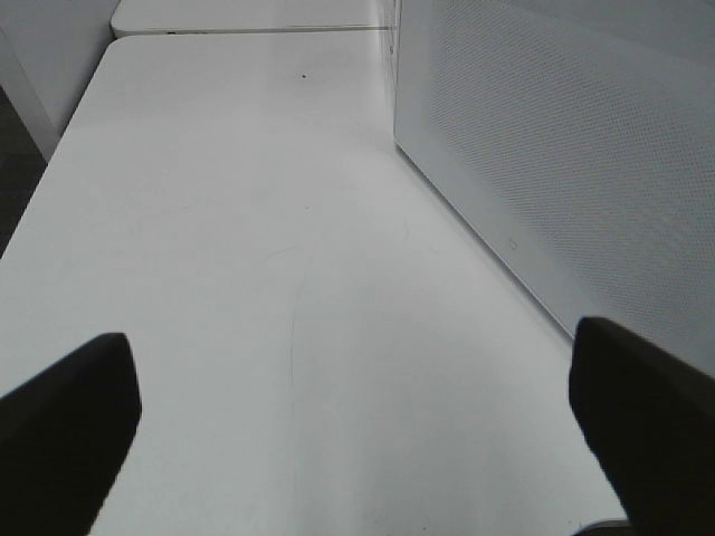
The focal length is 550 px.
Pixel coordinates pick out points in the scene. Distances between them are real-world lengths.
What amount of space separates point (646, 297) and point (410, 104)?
9.97 inches

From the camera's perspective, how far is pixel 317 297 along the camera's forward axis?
0.43 meters

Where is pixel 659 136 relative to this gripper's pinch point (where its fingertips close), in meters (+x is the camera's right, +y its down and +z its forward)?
(0.149, -0.084, 0.151)

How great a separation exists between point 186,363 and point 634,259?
0.30m

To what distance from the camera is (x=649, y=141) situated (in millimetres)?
279

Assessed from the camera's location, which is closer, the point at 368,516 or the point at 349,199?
the point at 368,516

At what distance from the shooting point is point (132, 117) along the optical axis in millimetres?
588

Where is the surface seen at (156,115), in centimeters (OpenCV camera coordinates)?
(-21.1, -13.6, 59.0)

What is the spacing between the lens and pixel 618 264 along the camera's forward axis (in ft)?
1.08

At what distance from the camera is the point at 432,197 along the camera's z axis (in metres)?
0.50

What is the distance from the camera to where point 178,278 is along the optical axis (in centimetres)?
44.9

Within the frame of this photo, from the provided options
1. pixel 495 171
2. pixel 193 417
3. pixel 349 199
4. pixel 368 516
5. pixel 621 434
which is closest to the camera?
pixel 621 434

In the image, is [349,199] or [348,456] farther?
[349,199]

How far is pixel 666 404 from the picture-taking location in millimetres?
90

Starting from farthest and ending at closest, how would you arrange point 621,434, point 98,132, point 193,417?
point 98,132, point 193,417, point 621,434

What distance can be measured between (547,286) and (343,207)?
0.19m

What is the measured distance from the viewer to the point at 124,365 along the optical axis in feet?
0.38

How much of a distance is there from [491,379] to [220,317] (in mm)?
205

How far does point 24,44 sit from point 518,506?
558 mm

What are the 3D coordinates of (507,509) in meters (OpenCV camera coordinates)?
(0.091, 0.160, 0.334)

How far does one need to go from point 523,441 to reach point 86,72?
597 millimetres

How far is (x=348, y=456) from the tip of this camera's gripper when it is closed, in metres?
0.26

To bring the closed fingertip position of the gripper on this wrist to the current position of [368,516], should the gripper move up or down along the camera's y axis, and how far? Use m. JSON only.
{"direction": "down", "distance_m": 0.132}

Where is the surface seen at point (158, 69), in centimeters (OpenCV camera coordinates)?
(-22.9, -20.2, 64.4)

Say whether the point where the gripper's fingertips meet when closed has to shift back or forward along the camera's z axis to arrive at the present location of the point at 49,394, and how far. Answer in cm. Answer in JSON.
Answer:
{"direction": "back", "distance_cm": 2.9}

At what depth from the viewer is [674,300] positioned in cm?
30.1

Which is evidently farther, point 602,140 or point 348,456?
point 348,456
